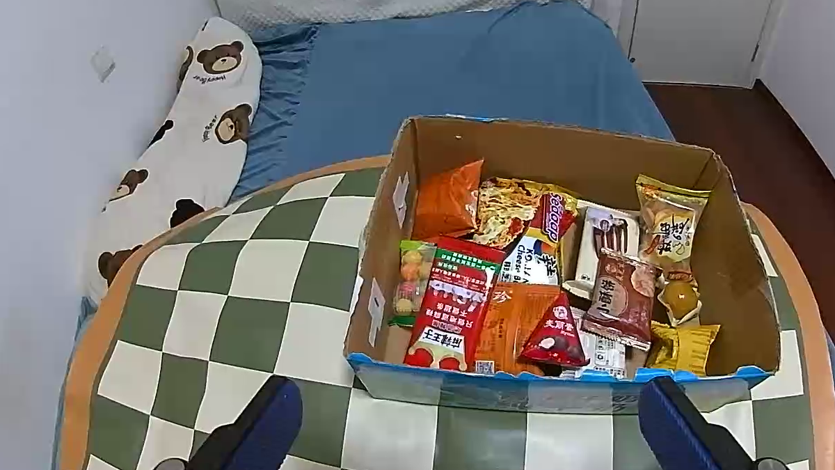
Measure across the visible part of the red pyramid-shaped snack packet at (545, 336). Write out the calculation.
Actual span ≈ 4.3 cm
Opposite edges: (525, 343), (575, 327)
Apparent span = √((575 − 525)² + (343 − 327)²) = 52 px
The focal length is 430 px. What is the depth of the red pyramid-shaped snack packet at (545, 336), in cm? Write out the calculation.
Depth = focal length × actual span ÷ apparent span = 430 × 4.3 ÷ 52 = 35.6 cm
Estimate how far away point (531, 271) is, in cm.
39.2
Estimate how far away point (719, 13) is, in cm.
153.9
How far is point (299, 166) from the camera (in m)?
1.032
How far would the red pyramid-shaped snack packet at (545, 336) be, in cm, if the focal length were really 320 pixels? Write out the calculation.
Depth = focal length × actual span ÷ apparent span = 320 × 4.3 ÷ 52 = 26.5 cm
